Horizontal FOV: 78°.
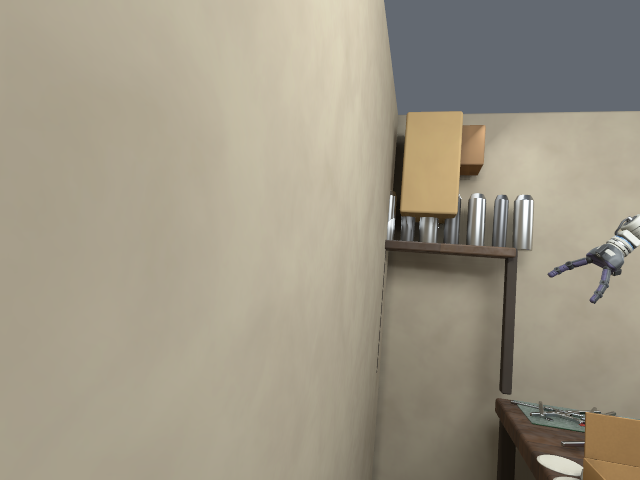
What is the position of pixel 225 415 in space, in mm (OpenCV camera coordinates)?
(-104, 194, 434)

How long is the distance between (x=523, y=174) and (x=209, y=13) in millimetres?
2355

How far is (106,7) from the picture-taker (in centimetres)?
24.2

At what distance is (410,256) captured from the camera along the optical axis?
7.928 ft

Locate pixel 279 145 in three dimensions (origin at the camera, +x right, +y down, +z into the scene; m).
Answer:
(-0.056, -0.130, 0.540)

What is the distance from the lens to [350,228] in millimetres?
1111

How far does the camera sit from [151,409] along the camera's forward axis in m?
0.309

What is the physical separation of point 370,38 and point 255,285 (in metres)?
1.049

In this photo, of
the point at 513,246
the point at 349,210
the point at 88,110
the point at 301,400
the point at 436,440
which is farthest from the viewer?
the point at 436,440

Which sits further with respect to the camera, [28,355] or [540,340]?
[540,340]

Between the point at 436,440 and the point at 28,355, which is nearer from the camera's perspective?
the point at 28,355

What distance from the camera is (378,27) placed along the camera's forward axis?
4.586ft

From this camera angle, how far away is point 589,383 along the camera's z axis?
2114 millimetres

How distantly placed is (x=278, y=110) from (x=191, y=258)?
0.267m

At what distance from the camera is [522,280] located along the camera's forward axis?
88.55 inches

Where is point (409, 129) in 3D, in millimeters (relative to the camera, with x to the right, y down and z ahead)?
(495, -611, 2170)

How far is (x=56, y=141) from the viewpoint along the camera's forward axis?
216 millimetres

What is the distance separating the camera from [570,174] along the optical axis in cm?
224.9

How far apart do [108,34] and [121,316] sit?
0.183 m

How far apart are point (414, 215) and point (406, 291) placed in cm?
49.4

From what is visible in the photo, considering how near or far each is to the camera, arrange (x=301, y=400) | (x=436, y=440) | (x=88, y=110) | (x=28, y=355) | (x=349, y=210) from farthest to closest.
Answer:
(x=436, y=440) → (x=349, y=210) → (x=301, y=400) → (x=88, y=110) → (x=28, y=355)

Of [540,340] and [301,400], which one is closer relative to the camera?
[301,400]

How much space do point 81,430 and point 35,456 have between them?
0.030 m
